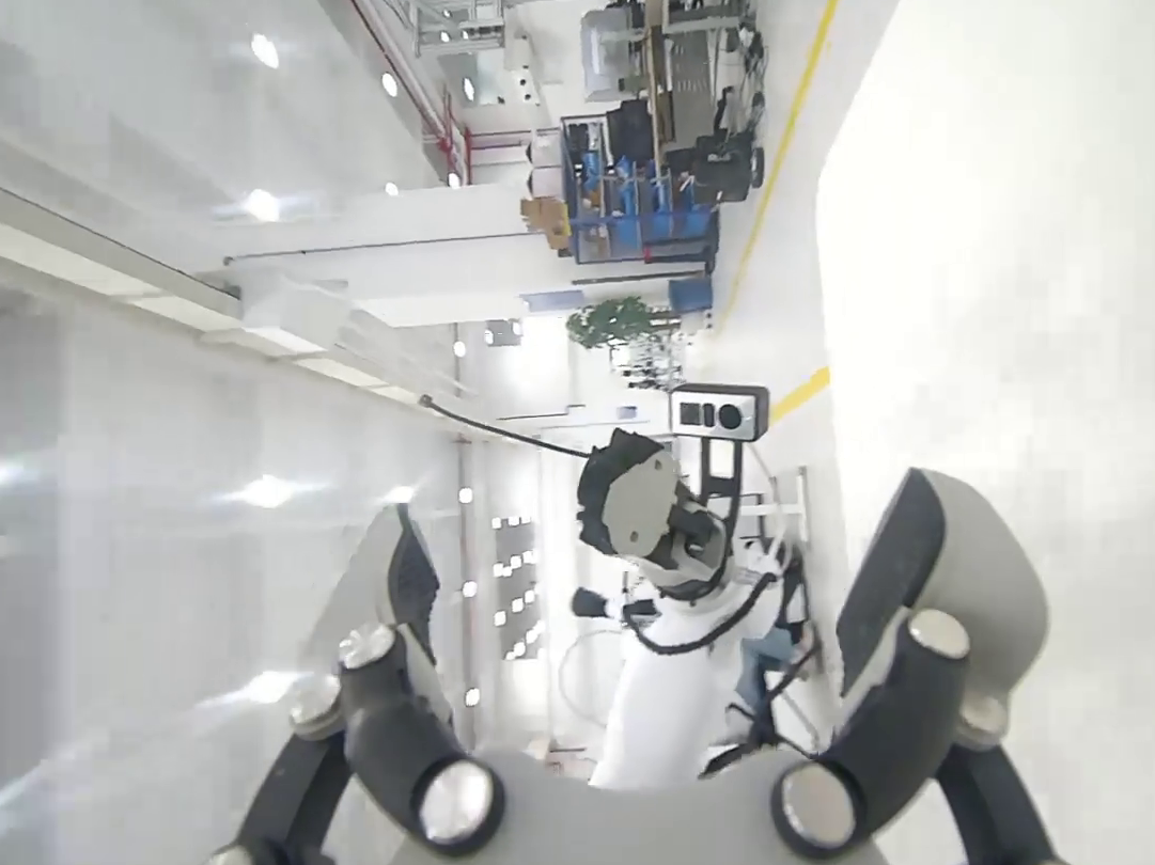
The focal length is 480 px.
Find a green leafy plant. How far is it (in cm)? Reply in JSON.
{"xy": [617, 320], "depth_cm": 597.4}
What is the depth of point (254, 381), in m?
4.711
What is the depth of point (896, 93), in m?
0.390
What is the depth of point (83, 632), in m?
3.276
